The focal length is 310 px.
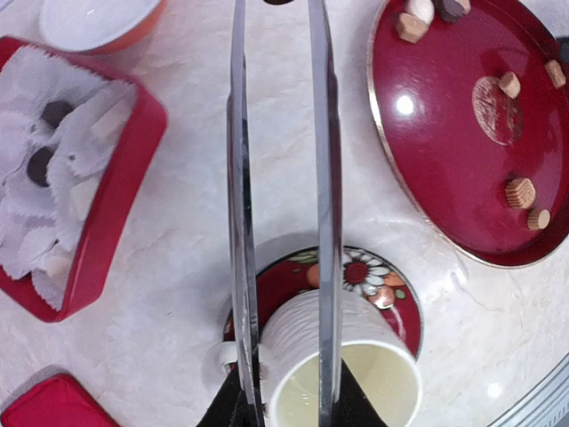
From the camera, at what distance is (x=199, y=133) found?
0.756 feet

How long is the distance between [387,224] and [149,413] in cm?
27.1

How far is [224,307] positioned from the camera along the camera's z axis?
9.23 inches

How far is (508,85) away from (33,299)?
0.452 metres

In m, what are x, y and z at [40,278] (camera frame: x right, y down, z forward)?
(-0.202, 0.053, 0.200)

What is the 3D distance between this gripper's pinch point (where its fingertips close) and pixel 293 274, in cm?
13.3

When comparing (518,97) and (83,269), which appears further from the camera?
(518,97)

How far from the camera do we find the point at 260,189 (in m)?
0.235

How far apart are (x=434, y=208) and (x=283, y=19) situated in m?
0.206

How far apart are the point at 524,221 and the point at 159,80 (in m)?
0.362

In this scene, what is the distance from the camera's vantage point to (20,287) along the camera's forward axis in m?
0.181

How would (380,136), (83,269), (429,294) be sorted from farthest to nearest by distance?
(429,294), (380,136), (83,269)

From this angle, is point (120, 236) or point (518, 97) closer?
point (120, 236)

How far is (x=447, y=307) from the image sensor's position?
25.0 centimetres

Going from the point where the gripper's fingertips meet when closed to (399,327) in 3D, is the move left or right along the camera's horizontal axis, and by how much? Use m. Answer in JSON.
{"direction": "right", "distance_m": 0.092}

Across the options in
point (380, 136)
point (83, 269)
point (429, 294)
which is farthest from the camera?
point (429, 294)

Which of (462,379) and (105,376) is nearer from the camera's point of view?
(105,376)

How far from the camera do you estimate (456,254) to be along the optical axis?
0.249 metres

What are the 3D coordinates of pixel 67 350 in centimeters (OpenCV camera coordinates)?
(-20.2, 12.7, 22.3)

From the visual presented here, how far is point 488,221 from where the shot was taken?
0.815ft

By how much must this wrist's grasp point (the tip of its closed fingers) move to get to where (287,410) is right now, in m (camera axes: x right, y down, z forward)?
(0.000, 0.059, 0.059)

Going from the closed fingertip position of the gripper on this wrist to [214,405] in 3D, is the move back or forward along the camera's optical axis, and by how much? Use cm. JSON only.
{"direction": "back", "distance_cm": 2.8}

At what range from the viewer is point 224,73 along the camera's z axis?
0.758ft

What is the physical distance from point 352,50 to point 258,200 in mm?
151

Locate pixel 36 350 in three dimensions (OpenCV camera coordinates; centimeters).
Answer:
(-24.4, 13.4, 22.0)

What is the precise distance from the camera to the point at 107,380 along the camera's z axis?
227mm
